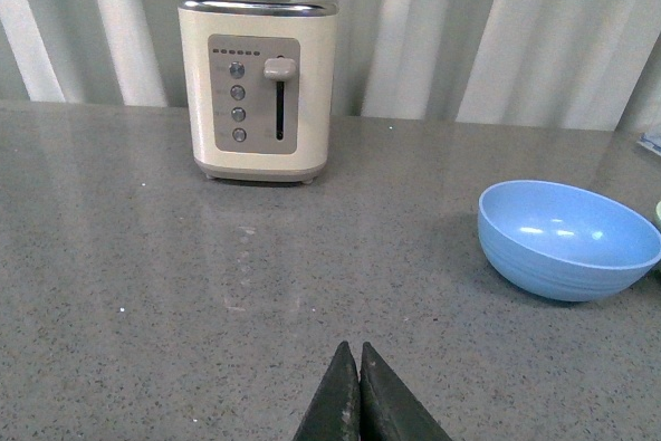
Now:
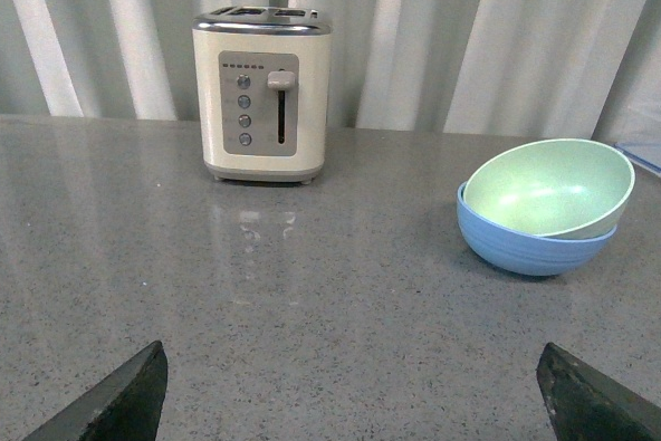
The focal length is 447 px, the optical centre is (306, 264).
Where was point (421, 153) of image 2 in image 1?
[432, 146]
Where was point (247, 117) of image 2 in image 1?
[241, 110]
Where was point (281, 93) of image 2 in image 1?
[280, 83]
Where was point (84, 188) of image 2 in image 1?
[61, 187]
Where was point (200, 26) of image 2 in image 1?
[187, 4]
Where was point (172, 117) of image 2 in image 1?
[161, 103]
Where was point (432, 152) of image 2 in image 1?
[444, 144]
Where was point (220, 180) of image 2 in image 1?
[212, 179]
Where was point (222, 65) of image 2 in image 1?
[212, 50]
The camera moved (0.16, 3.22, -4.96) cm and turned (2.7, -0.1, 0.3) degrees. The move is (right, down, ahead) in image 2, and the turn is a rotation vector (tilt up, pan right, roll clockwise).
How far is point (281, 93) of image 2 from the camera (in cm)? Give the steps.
In image 1: (280, 83)
Lens distortion: small
Corrected for the turn = (280, 83) rotated by (-2.7, 0.1, -0.3) degrees = (280, 107)
Disparity in y = 107 - 93 = 14 px
Pixels from centre = 107 - 264 = -157 px
Depth = (focal length * move down - pixels from centre * move ahead) / disparity = (447 * 3.22 - (-157) * (-4.96)) / 14 = (1439.34 - 778.72) / 14 = 660.62 / 14 = 47.2 cm
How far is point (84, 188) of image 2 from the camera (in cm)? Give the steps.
In image 1: (61, 187)
Lens distortion: small
Corrected for the turn = (61, 187) rotated by (-2.7, 0.1, -0.3) degrees = (63, 210)
Disparity in y = 210 - 188 = 22 px
Pixels from centre = 210 - 264 = -54 px
Depth = (focal length * move down - pixels from centre * move ahead) / disparity = (447 * 3.22 - (-54) * (-4.96)) / 22 = (1439.34 - 267.84) / 22 = 1171.5 / 22 = 53.2 cm
